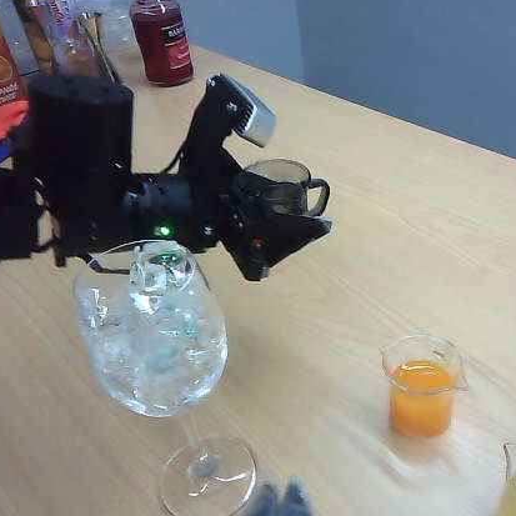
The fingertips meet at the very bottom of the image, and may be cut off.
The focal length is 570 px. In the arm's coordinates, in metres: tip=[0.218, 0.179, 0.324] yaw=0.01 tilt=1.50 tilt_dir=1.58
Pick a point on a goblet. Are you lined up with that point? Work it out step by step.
Goblet: at (160, 339)
Going straight down, the gripper lands: below the picture
Error right in the picture ≈ -0.092 m
Error up in the picture ≈ 0.171 m
Picture right, in the arm's axes = (cos(yaw), sin(yaw)) = (cos(0.01), sin(0.01)) = (1.000, 0.010)
Picture up, in the arm's axes = (-sin(yaw), cos(yaw)) = (-0.010, 1.000)
Move = error right × picture right + error up × picture up = -0.092 × (1.000, 0.010) + 0.171 × (-0.010, 1.000) = (-0.094, 0.170) m
Goal = tip + move = (0.218, 0.179) + (-0.094, 0.170) = (0.124, 0.349) m
Distance to move = √((-0.094)² + 0.170²) = 0.194 m
Lined up (within 0.02 m)? 0.194 ≥ 0.02, so no
